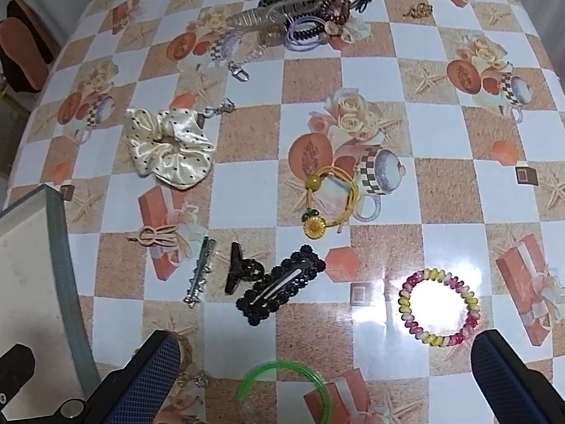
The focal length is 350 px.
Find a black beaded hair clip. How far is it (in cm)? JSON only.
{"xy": [282, 284], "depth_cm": 28.7}
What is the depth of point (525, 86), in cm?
33.6
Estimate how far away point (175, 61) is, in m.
0.368
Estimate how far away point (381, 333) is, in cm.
27.9
